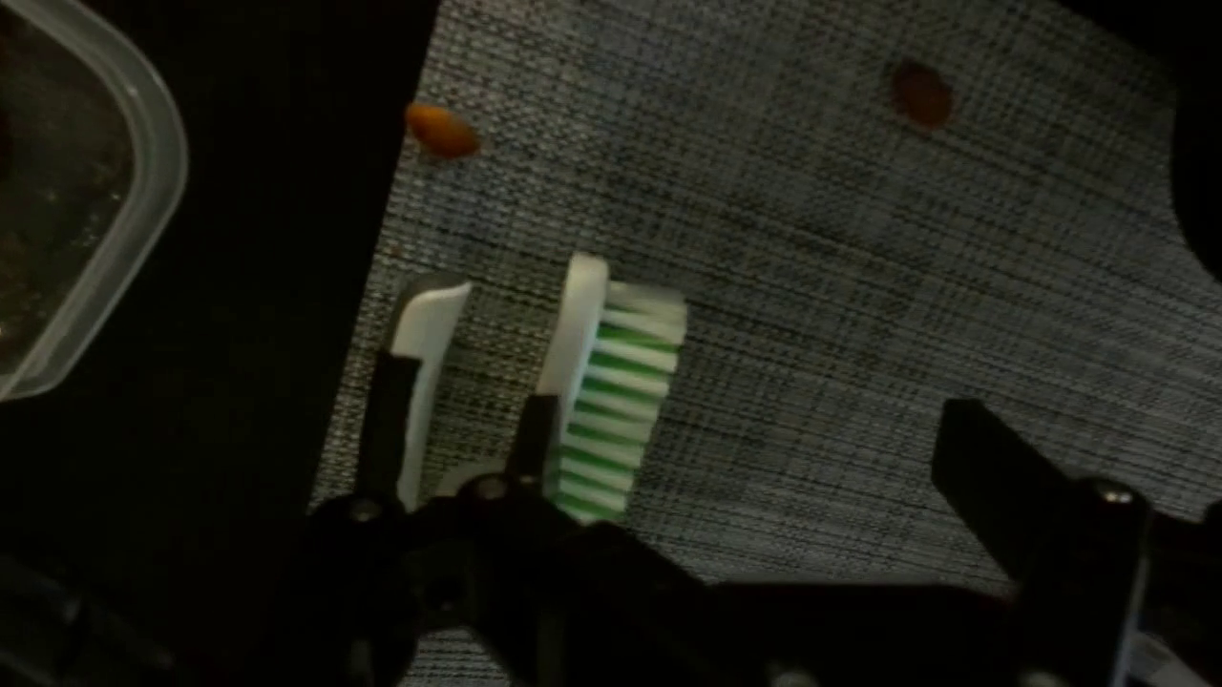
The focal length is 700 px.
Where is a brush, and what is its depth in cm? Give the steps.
Location: (625, 409)
Opposite edges: (539, 376), (661, 408)
Size in pixels = √((661 - 539)² + (408 - 376)²) = 126 px
Physical size ≈ 3.3 cm
Depth = focal length × physical size / size in pixels = 700 × 3.3 / 126 = 18.3 cm
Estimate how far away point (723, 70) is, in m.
0.17
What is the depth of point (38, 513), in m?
0.18
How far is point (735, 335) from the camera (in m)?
0.20
